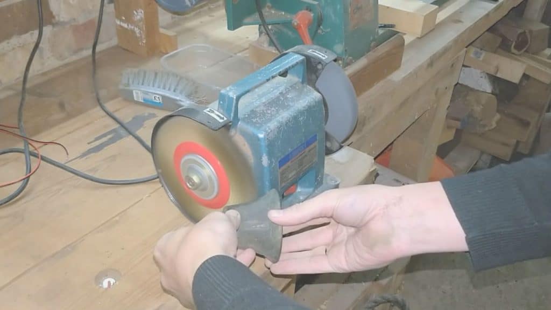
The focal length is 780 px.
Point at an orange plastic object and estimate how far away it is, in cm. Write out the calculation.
Position in the image: (435, 171)
Edge pixels: (377, 156), (454, 173)
Span in the image = √((454 - 377)² + (173 - 156)²) = 79 px
Actual span ≈ 21.9 cm
Depth = focal length × actual span / span in the image = 780 × 21.9 / 79 = 216.2 cm
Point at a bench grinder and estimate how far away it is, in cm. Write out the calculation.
Position in the image: (259, 143)
Edge pixels: (176, 204), (346, 76)
Span in the image = √((346 - 176)² + (204 - 76)²) = 213 px
Actual span ≈ 31.5 cm
Depth = focal length × actual span / span in the image = 780 × 31.5 / 213 = 115.4 cm
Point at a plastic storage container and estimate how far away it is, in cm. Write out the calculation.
Position in the image: (208, 67)
Edge pixels: (161, 58), (258, 68)
Span in the image = √((258 - 161)² + (68 - 58)²) = 98 px
Actual span ≈ 20.0 cm
Depth = focal length × actual span / span in the image = 780 × 20.0 / 98 = 159.2 cm
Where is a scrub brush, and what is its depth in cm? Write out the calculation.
Position in the image: (160, 89)
Edge pixels: (121, 82), (204, 97)
Span in the image = √((204 - 121)² + (97 - 82)²) = 84 px
Actual span ≈ 15.7 cm
Depth = focal length × actual span / span in the image = 780 × 15.7 / 84 = 145.8 cm
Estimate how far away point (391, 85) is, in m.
1.553
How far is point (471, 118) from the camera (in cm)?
230.1
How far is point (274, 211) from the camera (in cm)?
114.2
